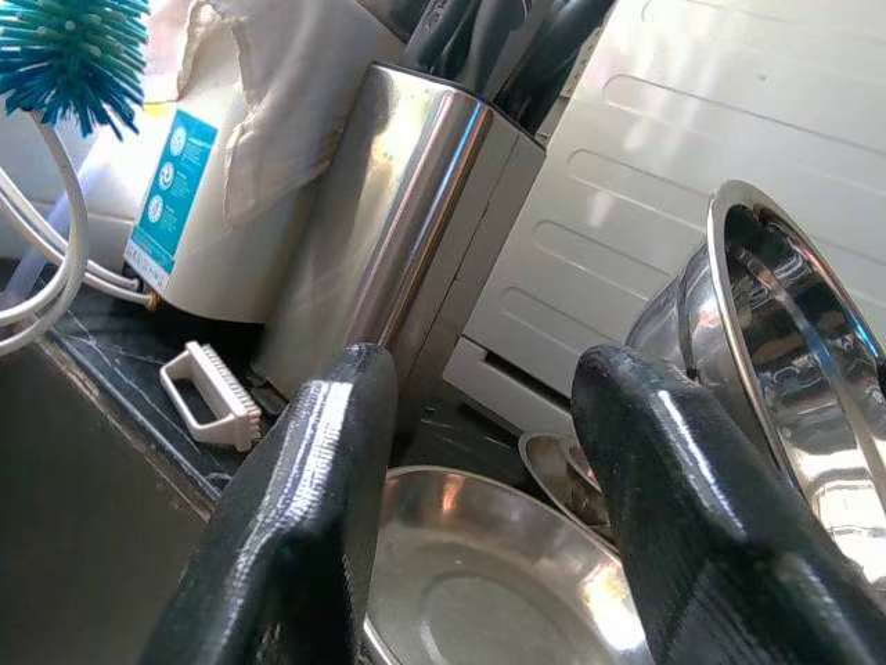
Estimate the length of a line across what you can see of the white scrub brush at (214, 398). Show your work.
Real size: about 3.8 cm
Opposite edges: (184, 423), (238, 380)
Size in pixels = sqrt((238 - 184)^2 + (423 - 380)^2) = 69 px
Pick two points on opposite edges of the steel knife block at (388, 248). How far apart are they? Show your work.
Real size: about 12.5 cm
Opposite edges: (311, 215), (482, 288)
Size in pixels = sqrt((482 - 311)^2 + (288 - 215)^2) = 186 px
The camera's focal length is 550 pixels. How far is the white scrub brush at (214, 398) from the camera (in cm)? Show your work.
Distance = focal length * real size / size in pixels = 550 * 3.8 / 69 = 30.3 cm
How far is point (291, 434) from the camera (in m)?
0.07
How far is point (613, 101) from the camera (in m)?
0.56
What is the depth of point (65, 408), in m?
0.31
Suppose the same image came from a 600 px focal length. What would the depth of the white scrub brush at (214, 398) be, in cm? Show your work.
Distance = focal length * real size / size in pixels = 600 * 3.8 / 69 = 33.0 cm
